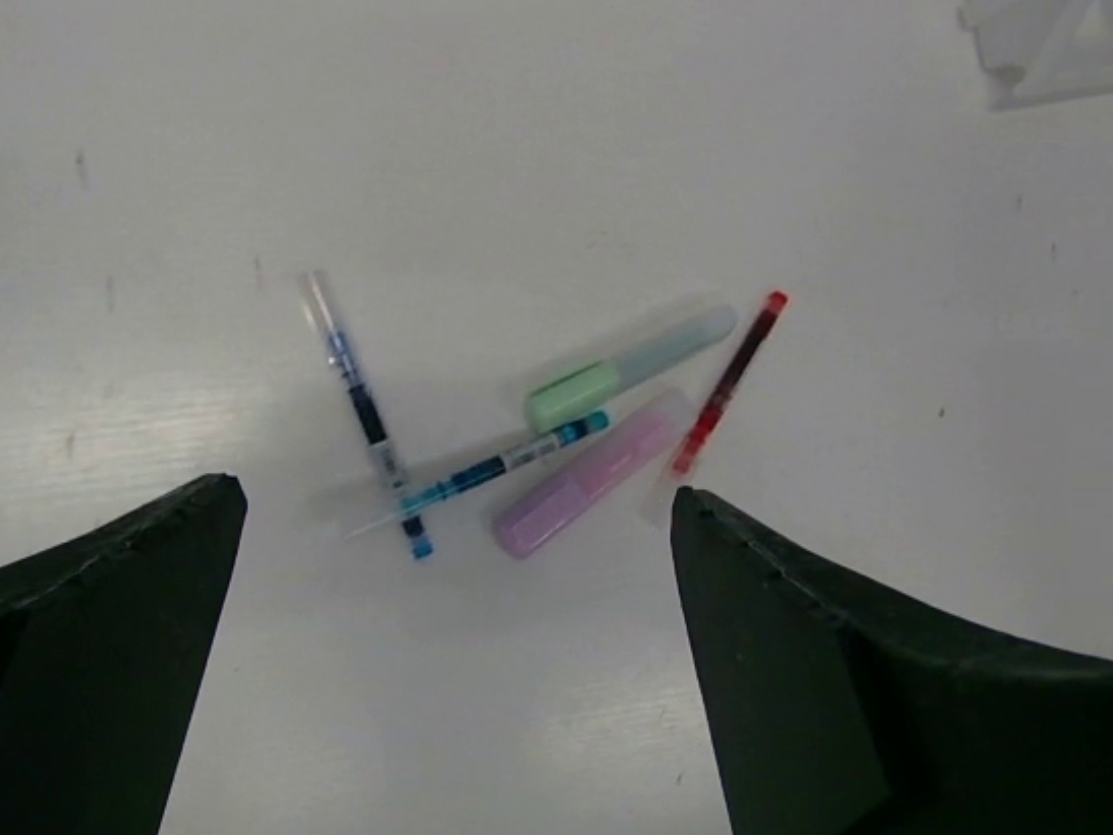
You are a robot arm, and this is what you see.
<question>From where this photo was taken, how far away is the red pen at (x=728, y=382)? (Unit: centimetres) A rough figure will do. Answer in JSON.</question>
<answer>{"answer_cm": 41}</answer>
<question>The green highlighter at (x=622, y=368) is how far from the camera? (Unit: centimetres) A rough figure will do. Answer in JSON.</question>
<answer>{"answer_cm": 40}</answer>
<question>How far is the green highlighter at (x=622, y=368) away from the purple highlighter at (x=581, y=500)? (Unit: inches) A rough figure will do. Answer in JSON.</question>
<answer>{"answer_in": 3}</answer>
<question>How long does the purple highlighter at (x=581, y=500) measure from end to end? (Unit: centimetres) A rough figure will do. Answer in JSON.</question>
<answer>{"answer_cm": 12}</answer>
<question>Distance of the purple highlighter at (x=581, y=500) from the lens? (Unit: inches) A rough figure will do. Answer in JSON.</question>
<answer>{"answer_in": 15}</answer>
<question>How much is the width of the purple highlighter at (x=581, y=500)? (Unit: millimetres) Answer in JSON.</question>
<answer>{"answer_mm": 24}</answer>
